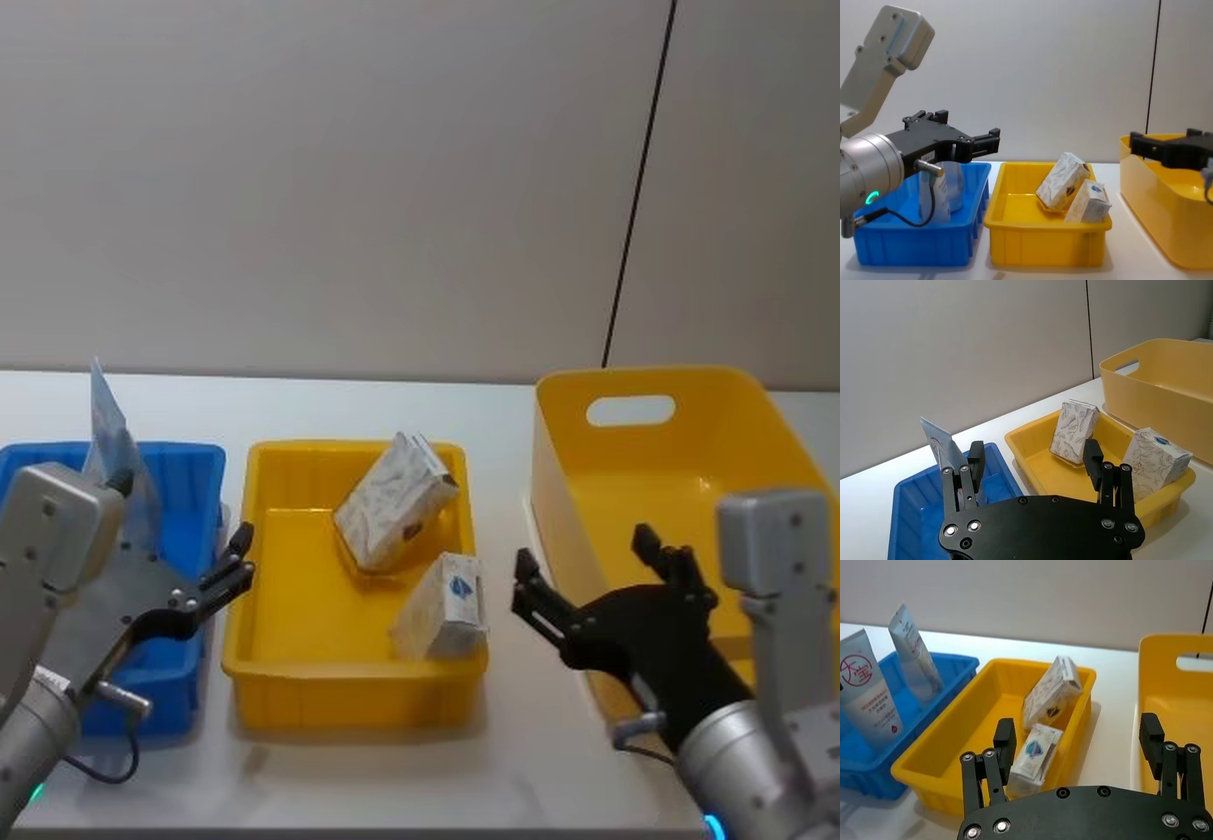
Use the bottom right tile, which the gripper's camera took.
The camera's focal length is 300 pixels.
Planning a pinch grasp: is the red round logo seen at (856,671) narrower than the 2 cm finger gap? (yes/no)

No

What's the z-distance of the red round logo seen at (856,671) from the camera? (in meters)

0.337 m

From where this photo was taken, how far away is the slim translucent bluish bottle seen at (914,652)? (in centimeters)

41.5 cm

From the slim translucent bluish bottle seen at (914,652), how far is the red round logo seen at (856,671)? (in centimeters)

8.8 cm

